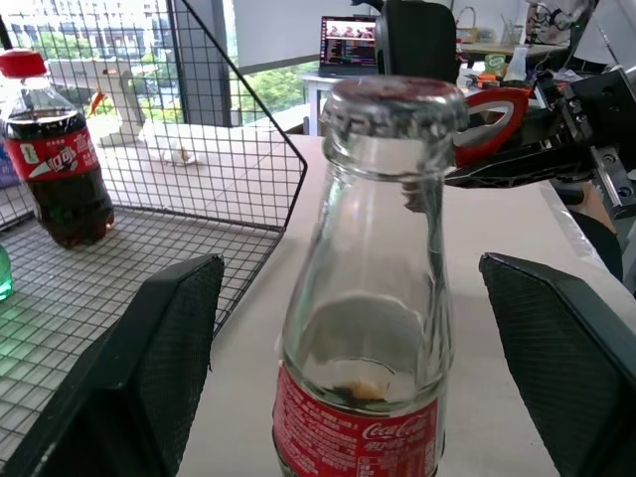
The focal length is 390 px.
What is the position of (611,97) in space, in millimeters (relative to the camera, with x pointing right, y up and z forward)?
(150, 74, 198)

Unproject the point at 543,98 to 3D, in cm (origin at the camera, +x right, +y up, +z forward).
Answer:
(12.5, 7.9, 21.6)

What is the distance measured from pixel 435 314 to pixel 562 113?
0.176 metres

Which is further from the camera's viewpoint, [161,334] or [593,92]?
[593,92]

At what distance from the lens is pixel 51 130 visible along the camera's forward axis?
0.971 ft

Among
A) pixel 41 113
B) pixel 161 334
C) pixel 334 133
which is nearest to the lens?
pixel 161 334

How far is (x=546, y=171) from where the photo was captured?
0.214 metres

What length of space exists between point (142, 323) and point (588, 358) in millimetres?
71

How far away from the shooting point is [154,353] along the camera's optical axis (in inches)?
2.41

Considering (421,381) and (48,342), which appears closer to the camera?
(421,381)

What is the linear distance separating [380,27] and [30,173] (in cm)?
97.8

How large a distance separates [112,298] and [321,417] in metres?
0.229

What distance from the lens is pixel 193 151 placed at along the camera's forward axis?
0.546m

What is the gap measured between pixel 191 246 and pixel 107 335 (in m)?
0.283

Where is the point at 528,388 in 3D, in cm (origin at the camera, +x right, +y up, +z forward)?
(4.2, -2.9, 7.7)

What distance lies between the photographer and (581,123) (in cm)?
20.4

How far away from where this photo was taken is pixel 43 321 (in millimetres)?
253

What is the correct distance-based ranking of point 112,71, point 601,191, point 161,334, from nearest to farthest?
1. point 161,334
2. point 601,191
3. point 112,71

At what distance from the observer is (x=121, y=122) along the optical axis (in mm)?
588

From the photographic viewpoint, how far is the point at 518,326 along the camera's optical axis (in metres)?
0.082

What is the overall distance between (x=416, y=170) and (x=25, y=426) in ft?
0.740

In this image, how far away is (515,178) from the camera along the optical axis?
0.217 metres

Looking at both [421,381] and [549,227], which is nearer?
[421,381]
